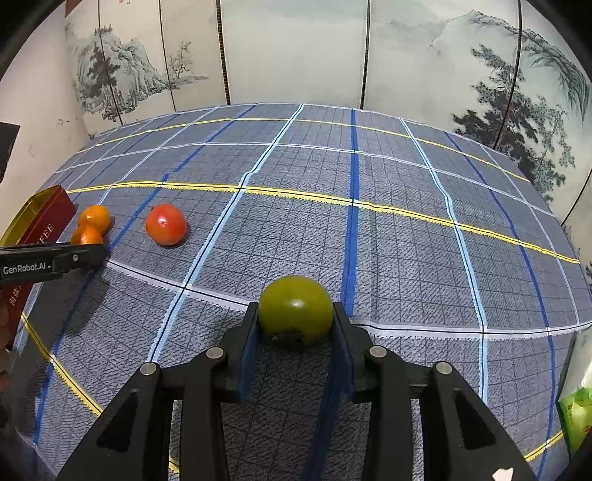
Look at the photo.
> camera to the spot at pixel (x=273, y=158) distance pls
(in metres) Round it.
I'd say 0.25 metres.
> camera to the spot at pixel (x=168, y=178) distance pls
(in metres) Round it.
I'd say 0.23 metres.
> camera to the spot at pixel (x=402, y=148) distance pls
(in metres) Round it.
I'd say 0.27 metres.
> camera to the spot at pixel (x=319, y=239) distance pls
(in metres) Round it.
I'd say 0.17 metres.
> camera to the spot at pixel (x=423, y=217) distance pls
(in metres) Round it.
I'd say 0.18 metres.
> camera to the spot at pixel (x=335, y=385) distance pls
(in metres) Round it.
I'd say 0.10 metres.
